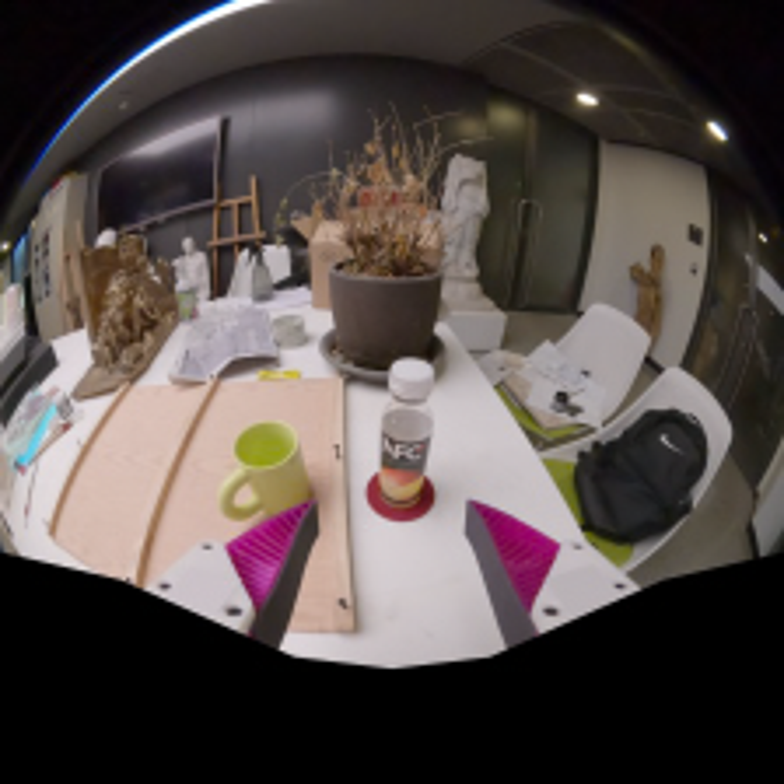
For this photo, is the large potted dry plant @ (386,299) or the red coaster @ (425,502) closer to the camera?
The red coaster is nearer.

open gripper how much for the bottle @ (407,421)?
4.4 centimeters or so.

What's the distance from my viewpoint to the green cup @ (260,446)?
The green cup @ (260,446) sits about 34.6 centimeters away.

